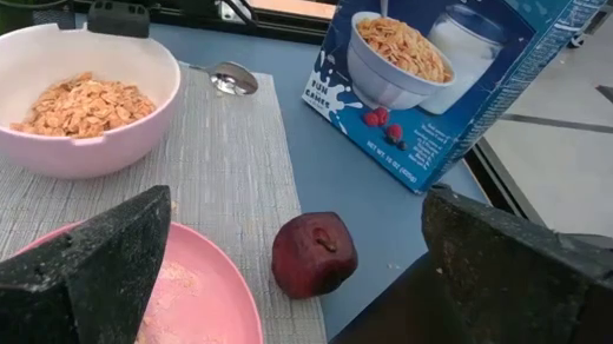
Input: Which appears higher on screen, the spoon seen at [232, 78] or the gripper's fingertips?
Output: the spoon seen at [232, 78]
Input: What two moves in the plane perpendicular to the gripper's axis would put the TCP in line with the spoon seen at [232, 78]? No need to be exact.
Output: left: 4 centimetres, down: 6 centimetres
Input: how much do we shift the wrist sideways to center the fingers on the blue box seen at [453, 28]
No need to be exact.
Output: right: 17 centimetres
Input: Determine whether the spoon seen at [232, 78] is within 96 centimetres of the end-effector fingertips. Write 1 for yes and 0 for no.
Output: 1
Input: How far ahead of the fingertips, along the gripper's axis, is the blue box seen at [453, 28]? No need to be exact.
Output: 26 centimetres
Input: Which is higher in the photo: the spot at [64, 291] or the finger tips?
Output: the finger tips
